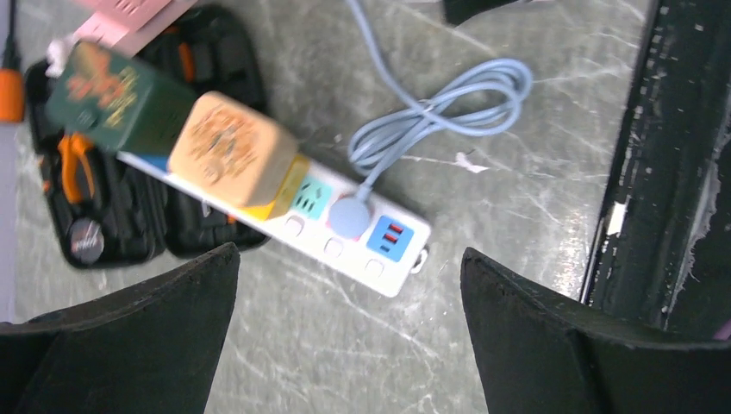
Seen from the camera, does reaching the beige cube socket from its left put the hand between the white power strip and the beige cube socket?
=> no
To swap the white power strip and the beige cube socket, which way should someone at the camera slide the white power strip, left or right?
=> left
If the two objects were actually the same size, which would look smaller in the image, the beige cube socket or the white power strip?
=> the white power strip
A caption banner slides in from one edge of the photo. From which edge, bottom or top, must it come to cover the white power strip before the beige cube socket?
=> bottom
